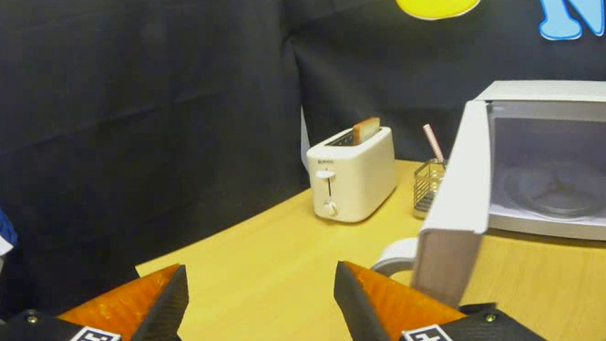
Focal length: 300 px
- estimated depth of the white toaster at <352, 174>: 21.2 in
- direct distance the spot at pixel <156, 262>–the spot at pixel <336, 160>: 16.7 in
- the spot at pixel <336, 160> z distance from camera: 21.1 in
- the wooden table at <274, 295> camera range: 16.2 in
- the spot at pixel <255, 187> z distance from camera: 41.0 in
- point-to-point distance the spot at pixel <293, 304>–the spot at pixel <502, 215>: 13.6 in
